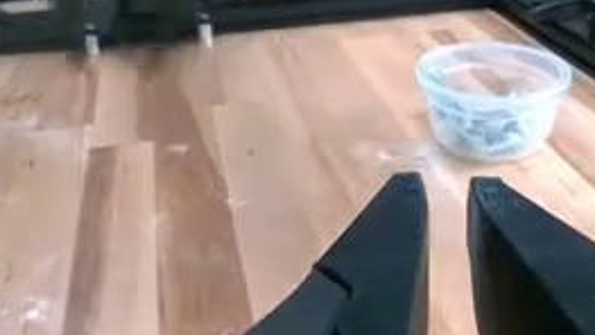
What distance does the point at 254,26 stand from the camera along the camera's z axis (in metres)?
0.763

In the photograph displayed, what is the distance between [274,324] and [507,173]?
435mm

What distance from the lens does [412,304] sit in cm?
7.1

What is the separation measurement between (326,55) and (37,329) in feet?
1.275

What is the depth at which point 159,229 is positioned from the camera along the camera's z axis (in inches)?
17.62

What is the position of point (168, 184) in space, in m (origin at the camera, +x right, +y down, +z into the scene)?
(-0.081, 0.009, 0.491)

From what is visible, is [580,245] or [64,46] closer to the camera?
[580,245]

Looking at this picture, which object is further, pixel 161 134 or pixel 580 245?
pixel 161 134

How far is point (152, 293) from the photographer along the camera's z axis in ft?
1.301

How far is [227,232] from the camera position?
1.445 ft

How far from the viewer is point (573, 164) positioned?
48.1 cm

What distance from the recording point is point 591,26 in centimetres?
73.1

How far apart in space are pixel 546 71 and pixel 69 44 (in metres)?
0.463

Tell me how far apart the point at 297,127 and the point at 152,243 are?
0.161 meters

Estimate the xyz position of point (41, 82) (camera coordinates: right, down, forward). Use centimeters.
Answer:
(-21.7, -7.5, 65.3)

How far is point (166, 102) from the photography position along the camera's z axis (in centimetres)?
60.3

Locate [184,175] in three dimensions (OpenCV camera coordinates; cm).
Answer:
(-7.3, 0.4, 50.2)

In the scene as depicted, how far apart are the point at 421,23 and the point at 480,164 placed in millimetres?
308

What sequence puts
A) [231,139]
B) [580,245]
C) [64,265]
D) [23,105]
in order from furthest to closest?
[23,105], [231,139], [64,265], [580,245]

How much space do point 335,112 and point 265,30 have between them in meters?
0.215

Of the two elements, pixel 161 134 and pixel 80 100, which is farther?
pixel 80 100

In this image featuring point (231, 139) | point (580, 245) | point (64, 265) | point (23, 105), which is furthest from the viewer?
point (23, 105)

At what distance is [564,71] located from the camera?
0.497 meters
